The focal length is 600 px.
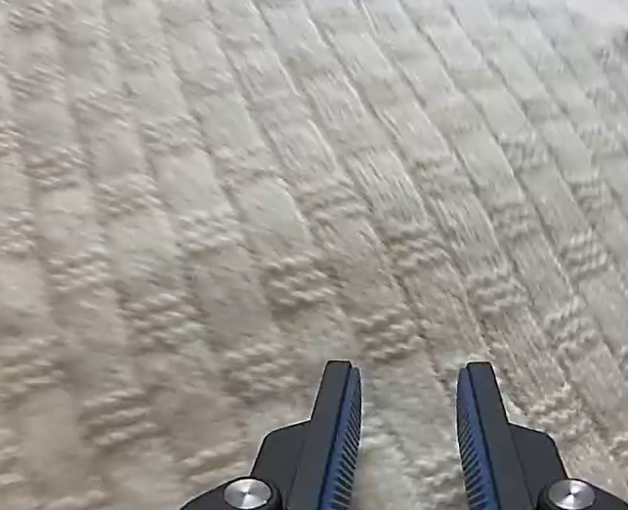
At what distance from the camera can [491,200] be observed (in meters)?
0.163

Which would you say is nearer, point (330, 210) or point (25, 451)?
point (25, 451)

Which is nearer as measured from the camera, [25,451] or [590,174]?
[25,451]

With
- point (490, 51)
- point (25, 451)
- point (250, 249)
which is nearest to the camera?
point (25, 451)

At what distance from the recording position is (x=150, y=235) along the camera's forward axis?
0.146 metres

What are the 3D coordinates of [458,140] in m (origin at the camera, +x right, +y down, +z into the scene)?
(0.043, -0.034, 0.175)

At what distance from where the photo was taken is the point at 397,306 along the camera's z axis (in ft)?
0.465

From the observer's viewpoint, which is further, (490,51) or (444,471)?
(490,51)

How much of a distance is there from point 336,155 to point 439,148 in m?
0.031

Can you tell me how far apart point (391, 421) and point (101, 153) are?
0.105 metres

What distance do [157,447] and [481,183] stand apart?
11.2cm

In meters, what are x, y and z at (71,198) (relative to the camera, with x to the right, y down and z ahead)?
(-0.065, -0.014, 0.151)

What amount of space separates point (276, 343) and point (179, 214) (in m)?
0.043

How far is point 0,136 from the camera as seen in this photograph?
0.521 feet

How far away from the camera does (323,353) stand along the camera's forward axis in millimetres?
134

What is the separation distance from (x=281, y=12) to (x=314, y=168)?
0.249 feet

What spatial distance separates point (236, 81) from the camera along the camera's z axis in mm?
183

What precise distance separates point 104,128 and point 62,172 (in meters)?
0.019

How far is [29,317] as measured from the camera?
130mm

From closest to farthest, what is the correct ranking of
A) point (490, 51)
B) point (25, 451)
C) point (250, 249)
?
point (25, 451)
point (250, 249)
point (490, 51)

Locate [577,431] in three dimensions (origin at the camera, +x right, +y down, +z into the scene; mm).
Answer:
(61, 43, 129)

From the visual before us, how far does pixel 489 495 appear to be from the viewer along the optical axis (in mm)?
80

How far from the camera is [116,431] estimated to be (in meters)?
0.119
